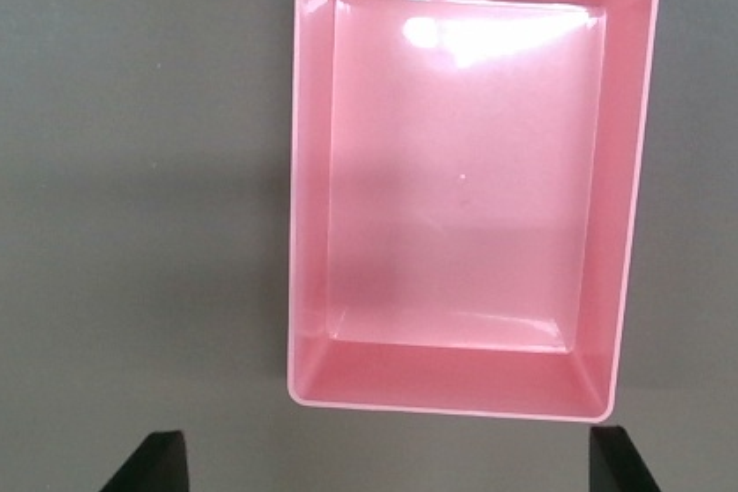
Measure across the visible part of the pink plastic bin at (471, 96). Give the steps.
True span ≈ 24.3 cm
Edges: (293, 179), (635, 198)
Span in pixels = √((635 − 293)² + (198 − 179)²) = 343 px
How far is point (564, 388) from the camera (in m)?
0.54
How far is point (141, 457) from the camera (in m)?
0.14
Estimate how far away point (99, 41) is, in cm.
55.8
